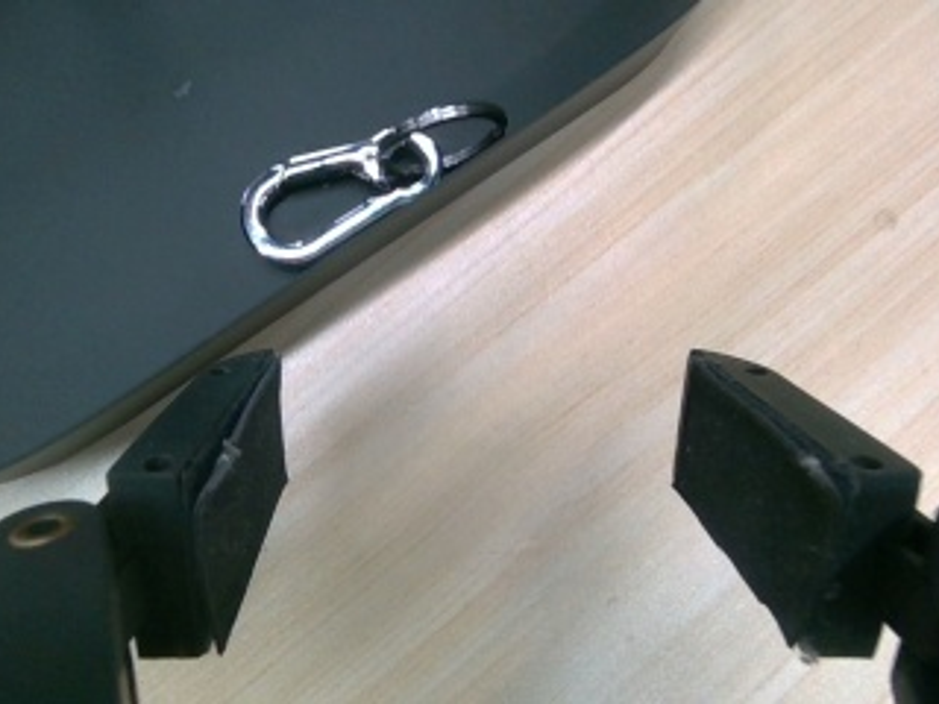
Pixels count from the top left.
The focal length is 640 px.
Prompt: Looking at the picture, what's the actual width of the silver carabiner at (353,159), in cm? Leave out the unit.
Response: 2.0

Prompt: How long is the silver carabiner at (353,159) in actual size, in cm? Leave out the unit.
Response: 4.8

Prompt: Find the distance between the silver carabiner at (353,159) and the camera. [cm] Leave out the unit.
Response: 15.2

